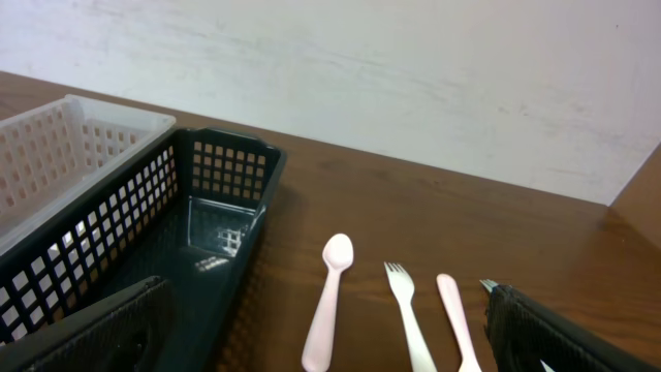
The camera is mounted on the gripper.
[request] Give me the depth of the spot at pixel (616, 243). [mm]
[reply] 512 millimetres
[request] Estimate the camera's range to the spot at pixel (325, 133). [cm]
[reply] 59.0 centimetres
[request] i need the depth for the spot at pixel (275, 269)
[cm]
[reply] 33.0 centimetres
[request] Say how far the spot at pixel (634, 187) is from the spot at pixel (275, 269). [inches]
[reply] 25.8 inches
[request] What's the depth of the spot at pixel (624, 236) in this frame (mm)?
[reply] 538 millimetres
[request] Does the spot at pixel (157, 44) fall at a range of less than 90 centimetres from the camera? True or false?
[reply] True
